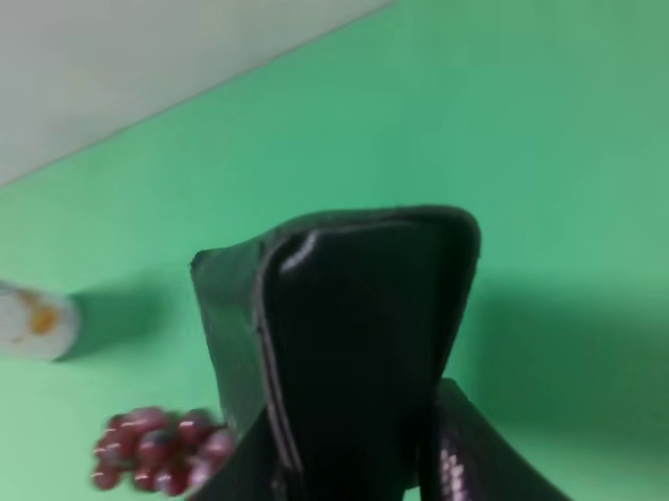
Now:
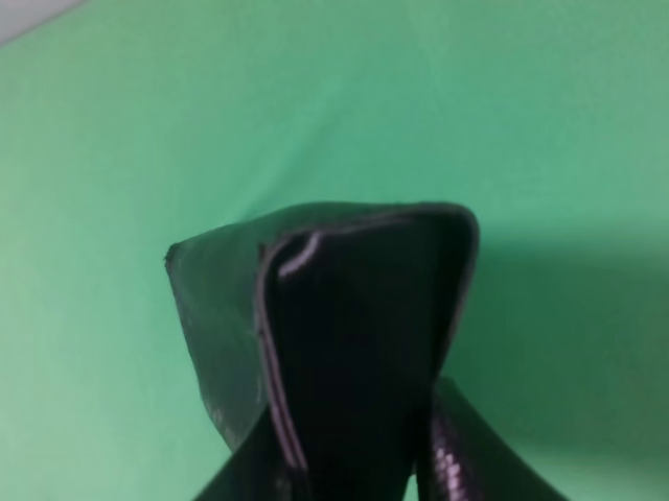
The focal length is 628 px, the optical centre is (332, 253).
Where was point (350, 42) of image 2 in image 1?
[526, 60]
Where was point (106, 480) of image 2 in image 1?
hidden
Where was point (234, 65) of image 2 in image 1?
[432, 81]
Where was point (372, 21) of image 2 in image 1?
[544, 44]
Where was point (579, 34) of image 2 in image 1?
out of view
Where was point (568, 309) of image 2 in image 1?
out of view
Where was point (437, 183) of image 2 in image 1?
[598, 157]
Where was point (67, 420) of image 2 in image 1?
hidden
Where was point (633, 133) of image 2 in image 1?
out of view
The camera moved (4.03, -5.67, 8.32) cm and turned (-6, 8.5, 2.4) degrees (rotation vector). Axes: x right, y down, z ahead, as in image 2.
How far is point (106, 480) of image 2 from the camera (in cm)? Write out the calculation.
Match in image 1: hidden, so can't triangulate
Depth by eye ≈ 25.6 cm
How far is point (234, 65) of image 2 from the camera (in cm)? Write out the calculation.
Match in image 1: (432, 81)
Lens distortion: small
Corrected for the turn = (432, 81) rotated by (6, -8.5, -2.4) degrees = (331, 8)
Shift in x = 331 - 234 = 97 px
Pixels from centre = 331 - 332 = -1 px
Depth = (focal length · move right - pixels from centre · move ahead) / shift = (628 · 4.03 - (-1) · 8.32) / 97 = (2530.84 - (-8.32)) / 97 = 2539.16 / 97 = 26.2 cm
